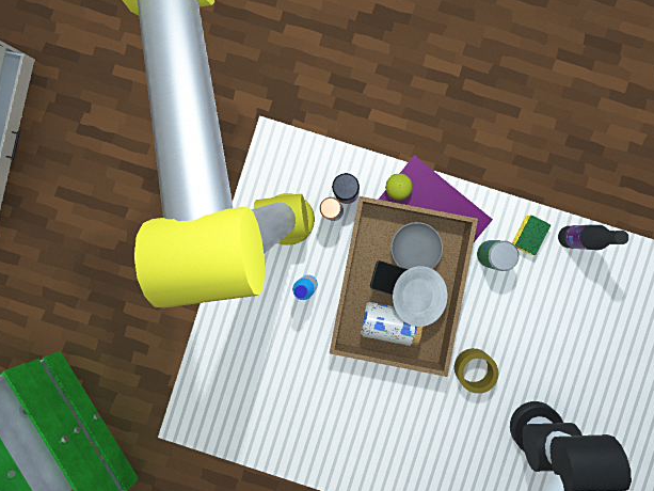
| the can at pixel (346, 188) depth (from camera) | 103.2cm |
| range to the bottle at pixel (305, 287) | 102.1cm |
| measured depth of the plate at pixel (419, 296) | 107.8cm |
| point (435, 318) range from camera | 107.2cm |
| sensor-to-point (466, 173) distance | 205.2cm |
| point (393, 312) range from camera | 107.8cm |
